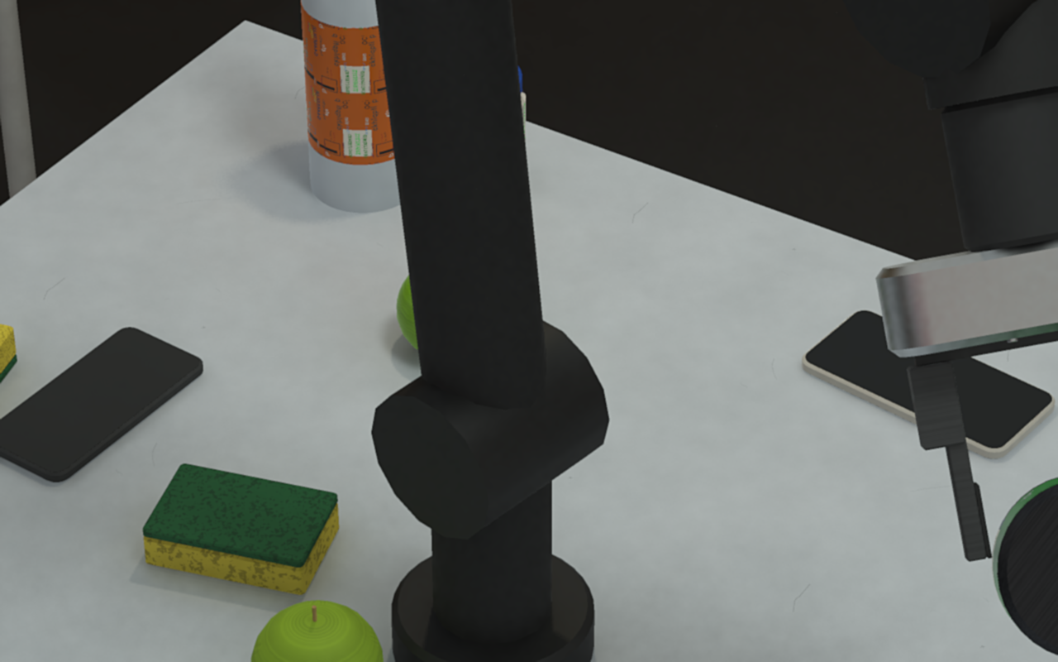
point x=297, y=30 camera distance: 12ft
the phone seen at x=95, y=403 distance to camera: 7ft
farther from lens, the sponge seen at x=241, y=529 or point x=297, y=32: point x=297, y=32
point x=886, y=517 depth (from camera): 7ft
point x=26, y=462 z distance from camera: 7ft
